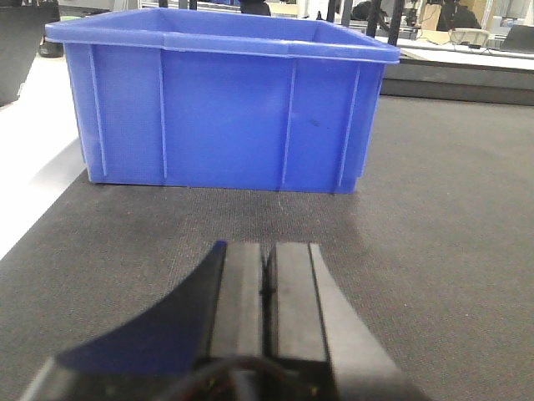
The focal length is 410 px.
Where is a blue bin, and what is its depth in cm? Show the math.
Position in the image: (226, 109)
Edge pixels: (71, 93), (377, 106)
Size in pixels = √((377 - 71)² + (106 - 93)²) = 306 px
Real size ≈ 32.3 cm
Distance from the camera = focal length × real size / size in pixels = 410 × 32.3 / 306 = 43.3 cm
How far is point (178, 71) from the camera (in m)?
0.41
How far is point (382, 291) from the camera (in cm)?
33.6
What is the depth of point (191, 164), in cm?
46.3
